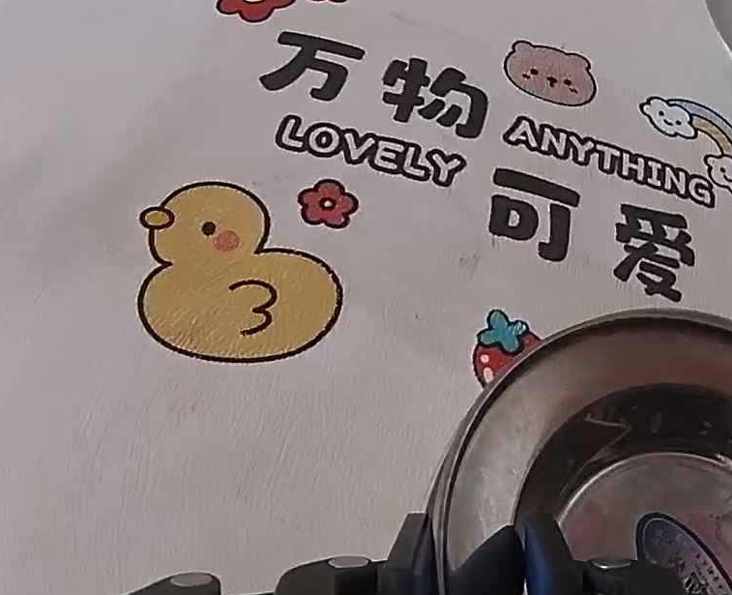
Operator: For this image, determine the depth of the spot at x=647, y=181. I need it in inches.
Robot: Approximately 10.3 in
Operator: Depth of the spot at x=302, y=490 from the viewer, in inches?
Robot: Approximately 7.9 in
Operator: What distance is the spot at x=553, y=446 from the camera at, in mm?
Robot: Approximately 166 mm
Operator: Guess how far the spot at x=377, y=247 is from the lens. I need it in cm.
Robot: Approximately 23.6 cm
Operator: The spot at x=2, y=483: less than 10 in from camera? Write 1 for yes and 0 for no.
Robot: 1
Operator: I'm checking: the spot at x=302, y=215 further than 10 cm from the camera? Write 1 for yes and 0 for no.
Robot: 1
